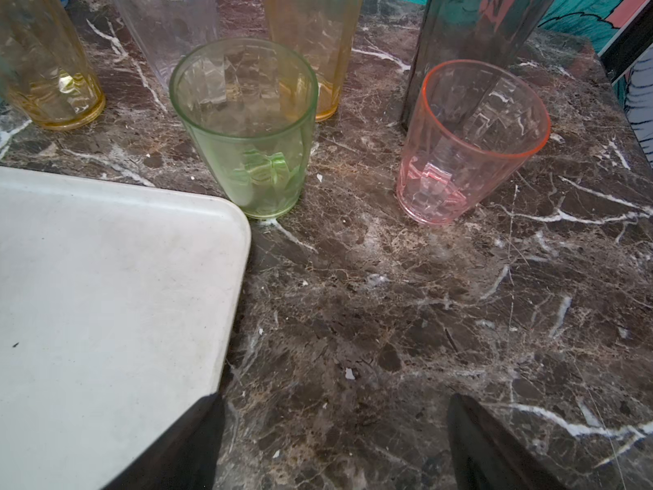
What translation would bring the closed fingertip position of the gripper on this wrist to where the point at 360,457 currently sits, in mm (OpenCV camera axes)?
(19, 68, 71)

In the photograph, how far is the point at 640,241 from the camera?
25.3cm

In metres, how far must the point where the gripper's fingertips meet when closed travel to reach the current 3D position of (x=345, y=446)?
0.097

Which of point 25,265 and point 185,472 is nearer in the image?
point 185,472

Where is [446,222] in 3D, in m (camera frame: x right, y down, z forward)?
(0.104, -0.018, 0.235)

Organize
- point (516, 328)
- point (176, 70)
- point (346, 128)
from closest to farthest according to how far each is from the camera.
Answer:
point (176, 70), point (516, 328), point (346, 128)

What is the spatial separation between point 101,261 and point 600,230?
0.426 meters

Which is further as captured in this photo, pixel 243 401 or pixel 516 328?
pixel 516 328

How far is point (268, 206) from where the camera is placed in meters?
0.212

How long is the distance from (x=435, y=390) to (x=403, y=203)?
0.454 feet

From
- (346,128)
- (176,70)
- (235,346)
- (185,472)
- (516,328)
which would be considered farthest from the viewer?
(346,128)

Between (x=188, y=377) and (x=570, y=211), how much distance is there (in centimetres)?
35.3

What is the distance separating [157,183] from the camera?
0.238 metres

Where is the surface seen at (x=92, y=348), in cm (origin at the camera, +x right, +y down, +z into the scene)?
(-14.8, 6.2, 17.7)

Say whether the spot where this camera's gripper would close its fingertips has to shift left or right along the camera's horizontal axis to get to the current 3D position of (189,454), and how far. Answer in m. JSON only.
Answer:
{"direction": "left", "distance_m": 0.038}

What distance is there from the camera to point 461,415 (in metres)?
0.076

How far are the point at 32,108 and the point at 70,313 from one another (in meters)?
0.166

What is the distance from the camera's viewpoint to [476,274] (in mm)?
224

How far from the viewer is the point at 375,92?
1.028 ft

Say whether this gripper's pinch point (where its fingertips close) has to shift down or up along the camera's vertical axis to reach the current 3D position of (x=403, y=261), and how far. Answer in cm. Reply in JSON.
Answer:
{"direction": "up", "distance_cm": 4.0}

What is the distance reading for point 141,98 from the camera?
279 mm

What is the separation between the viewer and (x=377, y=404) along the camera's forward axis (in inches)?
6.98

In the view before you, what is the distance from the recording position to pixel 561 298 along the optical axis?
0.221 meters

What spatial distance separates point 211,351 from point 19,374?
110 millimetres

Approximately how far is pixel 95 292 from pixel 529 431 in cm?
30.7

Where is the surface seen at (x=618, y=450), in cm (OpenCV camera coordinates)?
(19.7, 12.9, 17.6)

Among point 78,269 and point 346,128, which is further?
point 346,128
